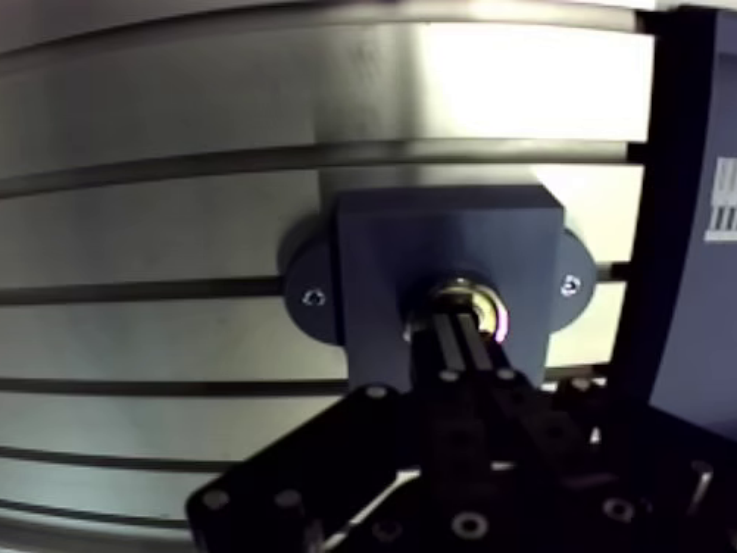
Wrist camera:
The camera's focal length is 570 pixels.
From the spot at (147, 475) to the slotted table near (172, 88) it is 195 mm.
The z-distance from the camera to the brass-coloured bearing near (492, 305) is 185 mm.
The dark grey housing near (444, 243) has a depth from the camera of 181 mm.
